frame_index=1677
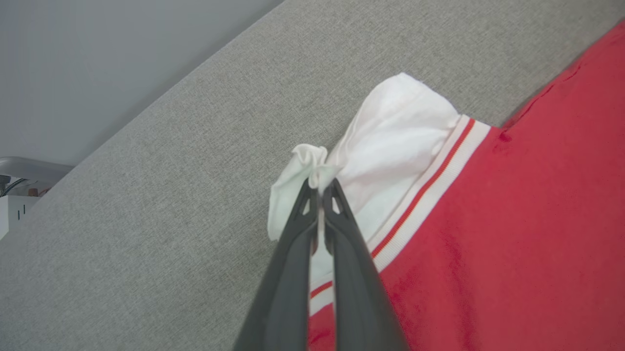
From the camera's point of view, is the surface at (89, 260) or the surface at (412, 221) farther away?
the surface at (89, 260)
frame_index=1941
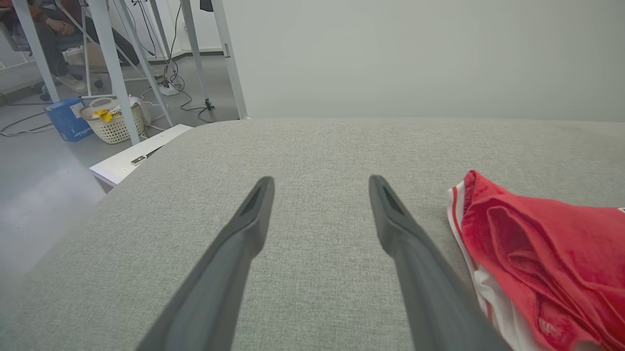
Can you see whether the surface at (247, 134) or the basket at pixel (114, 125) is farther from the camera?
the basket at pixel (114, 125)
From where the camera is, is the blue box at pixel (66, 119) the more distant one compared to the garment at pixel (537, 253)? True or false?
true
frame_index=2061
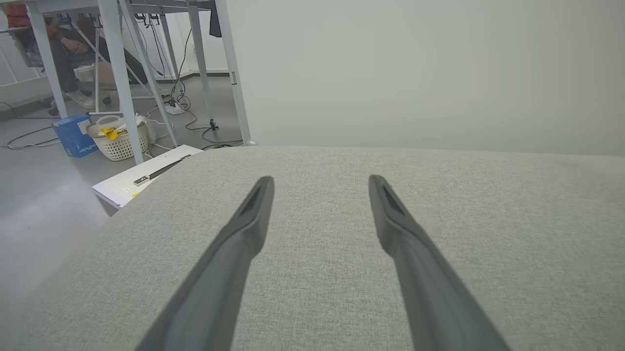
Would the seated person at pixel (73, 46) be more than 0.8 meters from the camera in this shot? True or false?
true
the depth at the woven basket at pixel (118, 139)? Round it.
~1.15 meters
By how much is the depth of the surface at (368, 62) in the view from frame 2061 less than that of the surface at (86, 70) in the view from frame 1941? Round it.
1.48 meters
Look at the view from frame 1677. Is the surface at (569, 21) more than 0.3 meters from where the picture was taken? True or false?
false
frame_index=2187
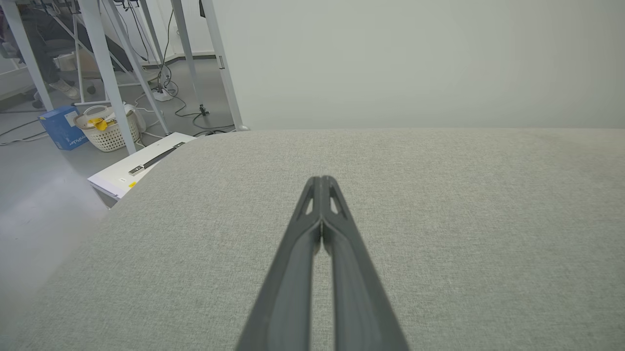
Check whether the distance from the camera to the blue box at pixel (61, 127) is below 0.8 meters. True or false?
false
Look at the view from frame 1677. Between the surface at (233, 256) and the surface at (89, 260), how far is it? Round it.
~0.11 meters
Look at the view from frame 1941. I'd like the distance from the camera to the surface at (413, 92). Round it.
~0.54 meters
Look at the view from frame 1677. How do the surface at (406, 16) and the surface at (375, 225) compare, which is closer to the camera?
the surface at (375, 225)
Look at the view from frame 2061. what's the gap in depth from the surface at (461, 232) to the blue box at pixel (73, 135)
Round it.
~0.97 meters
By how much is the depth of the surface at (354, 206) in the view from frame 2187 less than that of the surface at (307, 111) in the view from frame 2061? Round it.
0.28 meters
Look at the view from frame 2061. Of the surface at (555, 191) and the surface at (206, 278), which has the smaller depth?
the surface at (206, 278)
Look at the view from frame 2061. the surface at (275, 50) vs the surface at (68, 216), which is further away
the surface at (68, 216)
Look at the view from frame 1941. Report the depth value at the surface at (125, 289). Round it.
~0.19 meters
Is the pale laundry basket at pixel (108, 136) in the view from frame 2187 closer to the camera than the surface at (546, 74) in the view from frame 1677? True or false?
false
